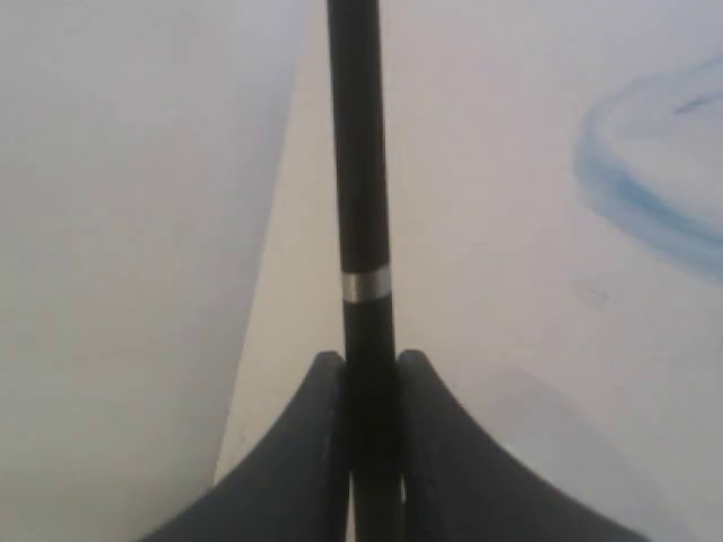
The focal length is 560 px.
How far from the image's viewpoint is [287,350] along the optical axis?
1.452 feet

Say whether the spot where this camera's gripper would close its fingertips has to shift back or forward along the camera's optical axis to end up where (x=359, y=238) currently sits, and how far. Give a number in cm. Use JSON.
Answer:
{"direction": "back", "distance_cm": 2.4}

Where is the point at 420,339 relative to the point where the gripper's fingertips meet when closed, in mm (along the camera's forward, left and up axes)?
(193, -32, -18)

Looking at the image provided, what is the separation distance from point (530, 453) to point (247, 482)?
0.20 m

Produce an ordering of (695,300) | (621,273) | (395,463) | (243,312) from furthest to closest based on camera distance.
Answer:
(243,312) → (621,273) → (695,300) → (395,463)

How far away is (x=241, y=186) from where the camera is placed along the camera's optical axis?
1.759 ft

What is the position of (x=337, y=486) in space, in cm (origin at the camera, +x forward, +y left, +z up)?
(9.2, 0.4, -3.9)

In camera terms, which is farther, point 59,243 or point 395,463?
point 59,243

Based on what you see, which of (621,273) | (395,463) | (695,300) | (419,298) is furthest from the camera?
(419,298)

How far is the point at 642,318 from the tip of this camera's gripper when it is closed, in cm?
13.9

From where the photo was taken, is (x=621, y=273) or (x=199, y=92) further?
(x=199, y=92)

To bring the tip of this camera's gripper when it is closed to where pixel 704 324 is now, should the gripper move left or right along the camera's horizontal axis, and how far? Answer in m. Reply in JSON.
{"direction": "right", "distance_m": 0.117}

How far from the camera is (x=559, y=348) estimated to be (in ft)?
0.79

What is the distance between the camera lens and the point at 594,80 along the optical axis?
0.24m

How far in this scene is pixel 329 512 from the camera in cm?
8.1

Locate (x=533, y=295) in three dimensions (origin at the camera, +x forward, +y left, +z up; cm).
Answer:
(25.3, -7.9, -2.2)

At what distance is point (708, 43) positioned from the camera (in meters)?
0.20

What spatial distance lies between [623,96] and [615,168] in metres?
0.03

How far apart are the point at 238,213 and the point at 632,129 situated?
0.39 metres

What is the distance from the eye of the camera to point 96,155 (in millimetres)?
460

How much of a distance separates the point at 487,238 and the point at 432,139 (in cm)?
7.4

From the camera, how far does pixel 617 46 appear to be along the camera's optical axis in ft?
0.75

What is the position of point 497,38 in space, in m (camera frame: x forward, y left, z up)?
(0.283, -0.069, 0.105)

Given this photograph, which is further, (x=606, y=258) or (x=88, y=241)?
(x=88, y=241)

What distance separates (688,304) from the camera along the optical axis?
199 mm

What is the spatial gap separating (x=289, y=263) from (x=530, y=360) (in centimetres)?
24.4

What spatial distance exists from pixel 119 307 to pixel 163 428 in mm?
148
